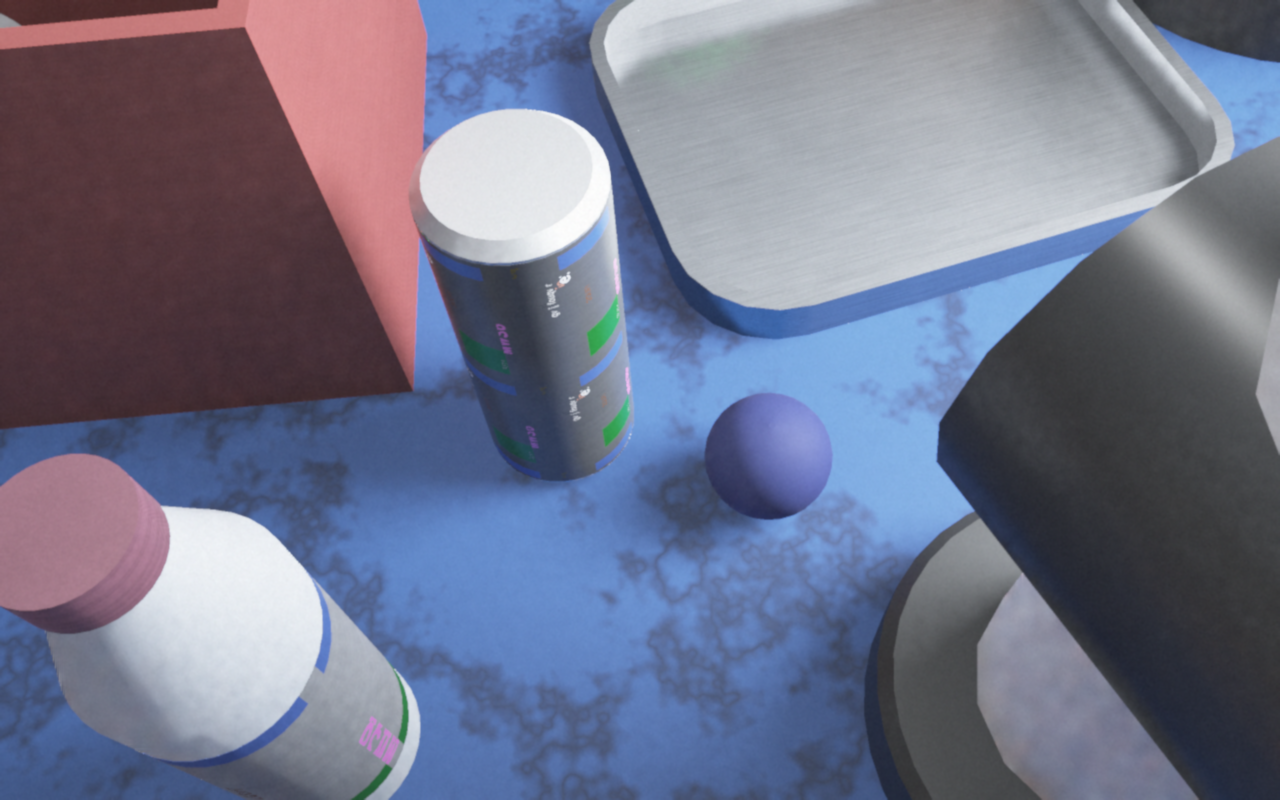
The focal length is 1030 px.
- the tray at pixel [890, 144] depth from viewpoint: 44 cm
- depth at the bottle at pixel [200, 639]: 20 cm
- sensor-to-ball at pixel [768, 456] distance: 33 cm
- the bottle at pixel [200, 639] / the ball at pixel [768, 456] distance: 18 cm
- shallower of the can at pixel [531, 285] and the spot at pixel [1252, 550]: the spot at pixel [1252, 550]
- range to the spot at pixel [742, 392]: 38 cm
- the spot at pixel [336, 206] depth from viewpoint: 31 cm
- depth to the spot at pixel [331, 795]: 28 cm
